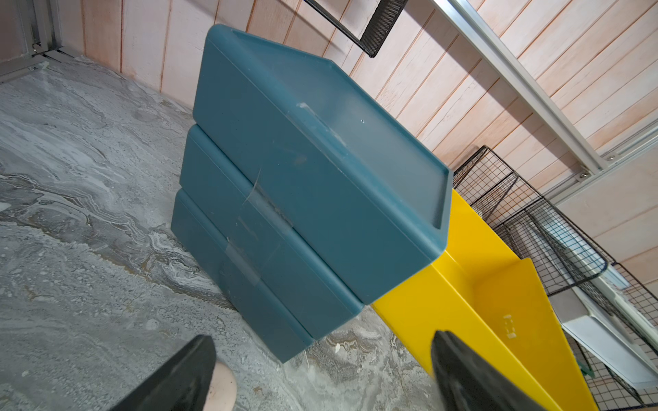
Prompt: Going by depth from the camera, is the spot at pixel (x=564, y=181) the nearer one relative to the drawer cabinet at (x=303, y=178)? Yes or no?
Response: No

